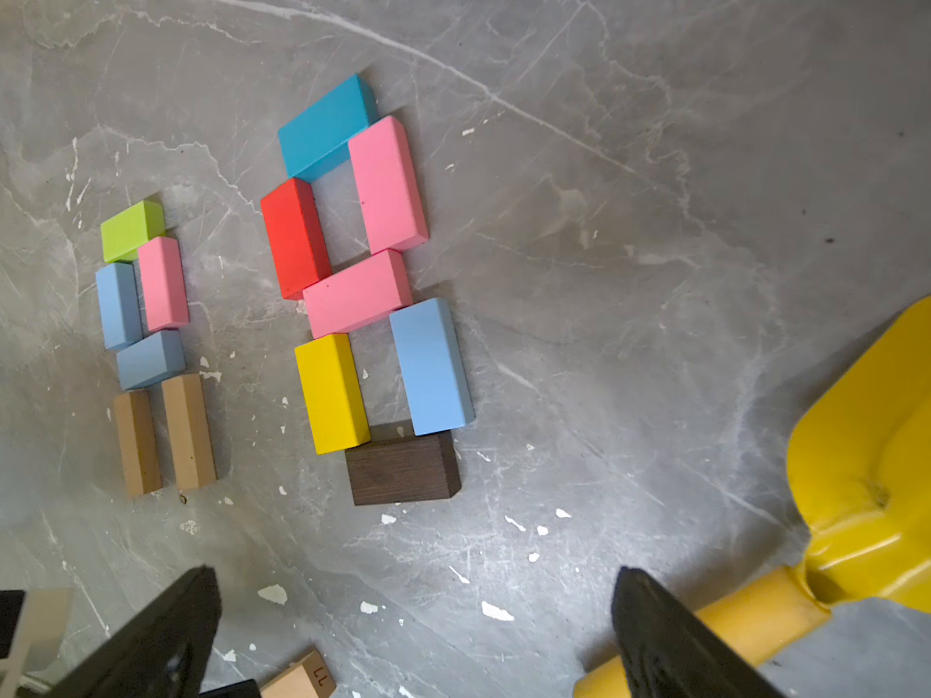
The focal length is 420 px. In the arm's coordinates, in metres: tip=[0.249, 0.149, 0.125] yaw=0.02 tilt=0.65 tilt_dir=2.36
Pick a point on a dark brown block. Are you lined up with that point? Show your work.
Dark brown block: pixel (403, 469)
Where the gripper would land if lowered straight down: (525, 463)
Gap right in the image ≈ -0.058 m
Gap up in the image ≈ -0.007 m
Image right, in the arm's axes = (cos(yaw), sin(yaw)) = (cos(0.02), sin(0.02)) = (1.000, 0.020)
Image up, in the arm's axes = (-sin(yaw), cos(yaw)) = (-0.020, 1.000)
Move = gap right × image right + gap up × image up = -0.058 × (1.000, 0.020) + (-0.007) × (-0.020, 1.000) = (-0.058, -0.008) m
New position = tip + move = (0.249, 0.149) + (-0.058, -0.008) = (0.191, 0.141) m
Distance to move = √((-0.058)² + (-0.008)²) = 0.059 m
Lined up (within 0.02 m)? 0.059 ≥ 0.02, so no
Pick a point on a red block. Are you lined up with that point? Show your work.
Red block: pixel (294, 236)
Where the gripper would land if lowered straight down: (525, 463)
Gap right in the image ≈ -0.128 m
Gap up in the image ≈ 0.111 m
Image right, in the arm's axes = (cos(yaw), sin(yaw)) = (cos(0.02), sin(0.02)) = (1.000, 0.020)
Image up, in the arm's axes = (-sin(yaw), cos(yaw)) = (-0.020, 1.000)
Move = gap right × image right + gap up × image up = -0.128 × (1.000, 0.020) + 0.111 × (-0.020, 1.000) = (-0.130, 0.108) m
New position = tip + move = (0.249, 0.149) + (-0.130, 0.108) = (0.119, 0.257) m
Distance to move = √((-0.130)² + 0.108²) = 0.169 m
Lined up (within 0.02 m)? 0.169 ≥ 0.02, so no
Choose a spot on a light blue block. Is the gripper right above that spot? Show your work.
Light blue block: pixel (431, 369)
Where the gripper would land if lowered straight down: (525, 463)
Gap right in the image ≈ -0.042 m
Gap up in the image ≈ 0.042 m
Image right, in the arm's axes = (cos(yaw), sin(yaw)) = (cos(0.02), sin(0.02)) = (1.000, 0.020)
Image up, in the arm's axes = (-sin(yaw), cos(yaw)) = (-0.020, 1.000)
Move = gap right × image right + gap up × image up = -0.042 × (1.000, 0.020) + 0.042 × (-0.020, 1.000) = (-0.043, 0.041) m
New position = tip + move = (0.249, 0.149) + (-0.043, 0.041) = (0.206, 0.190) m
Distance to move = √((-0.043)² + 0.041²) = 0.059 m
Lined up (within 0.02 m)? 0.059 ≥ 0.02, so no
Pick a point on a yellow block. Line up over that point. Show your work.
Yellow block: pixel (331, 393)
Where the gripper would land if lowered straight down: (525, 463)
Gap right in the image ≈ -0.102 m
Gap up in the image ≈ 0.027 m
Image right, in the arm's axes = (cos(yaw), sin(yaw)) = (cos(0.02), sin(0.02)) = (1.000, 0.020)
Image up, in the arm's axes = (-sin(yaw), cos(yaw)) = (-0.020, 1.000)
Move = gap right × image right + gap up × image up = -0.102 × (1.000, 0.020) + 0.027 × (-0.020, 1.000) = (-0.103, 0.025) m
New position = tip + move = (0.249, 0.149) + (-0.103, 0.025) = (0.146, 0.174) m
Distance to move = √((-0.103)² + 0.025²) = 0.106 m
Lined up to begin with (within 0.02 m)? 0.106 ≥ 0.02, so no
